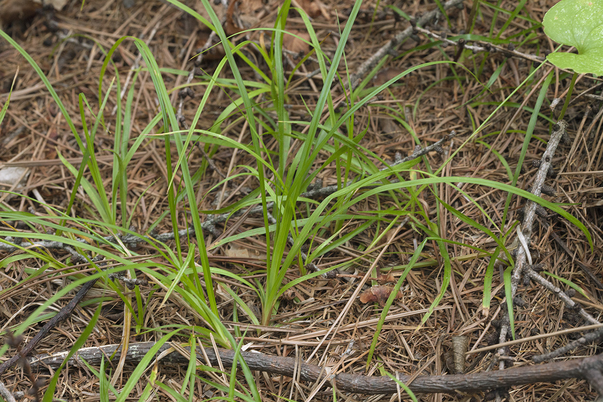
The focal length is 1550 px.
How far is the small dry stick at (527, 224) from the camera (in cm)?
107.2
